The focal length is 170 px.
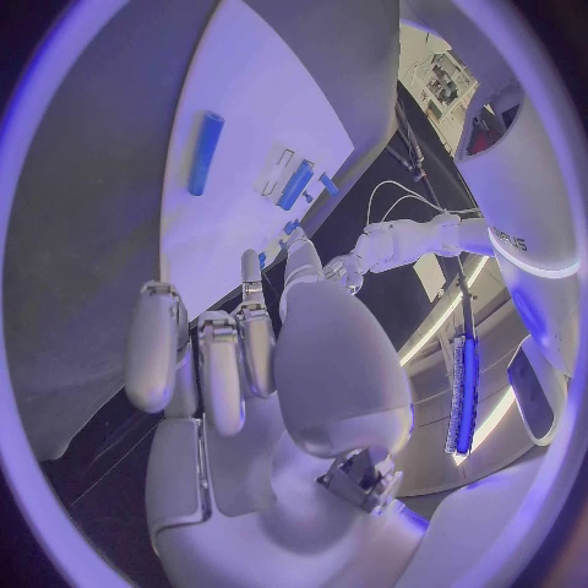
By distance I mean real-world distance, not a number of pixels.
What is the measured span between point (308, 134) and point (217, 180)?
0.121 metres

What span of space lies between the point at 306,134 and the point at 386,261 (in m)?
0.342

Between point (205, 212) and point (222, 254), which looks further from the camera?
point (222, 254)

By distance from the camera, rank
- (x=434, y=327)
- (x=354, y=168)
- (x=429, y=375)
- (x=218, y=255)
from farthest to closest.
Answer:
(x=429, y=375) > (x=434, y=327) > (x=354, y=168) > (x=218, y=255)

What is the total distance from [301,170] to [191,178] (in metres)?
0.133

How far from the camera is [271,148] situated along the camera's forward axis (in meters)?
0.145

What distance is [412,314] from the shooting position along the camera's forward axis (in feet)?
3.319

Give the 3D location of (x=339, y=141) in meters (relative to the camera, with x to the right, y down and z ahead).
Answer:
(0.092, -0.215, 0.233)

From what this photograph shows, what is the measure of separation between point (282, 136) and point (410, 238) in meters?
0.422

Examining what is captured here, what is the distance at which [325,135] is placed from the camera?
188 millimetres

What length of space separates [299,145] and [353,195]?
27.42 inches

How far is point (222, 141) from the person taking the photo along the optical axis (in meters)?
0.098

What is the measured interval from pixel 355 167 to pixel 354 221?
13.98 inches

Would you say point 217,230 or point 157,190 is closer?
point 157,190

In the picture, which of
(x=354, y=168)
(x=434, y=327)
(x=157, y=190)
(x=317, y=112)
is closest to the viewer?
(x=157, y=190)

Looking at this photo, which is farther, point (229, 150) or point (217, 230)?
point (217, 230)

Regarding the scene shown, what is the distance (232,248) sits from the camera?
251 mm

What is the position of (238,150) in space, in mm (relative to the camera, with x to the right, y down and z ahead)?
(-42, -99, 117)

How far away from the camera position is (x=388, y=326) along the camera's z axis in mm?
1064

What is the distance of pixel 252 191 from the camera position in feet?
0.597

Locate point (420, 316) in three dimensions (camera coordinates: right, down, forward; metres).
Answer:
(1.006, 0.137, 1.001)

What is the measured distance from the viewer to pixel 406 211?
0.689 meters

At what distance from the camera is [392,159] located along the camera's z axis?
0.585 meters
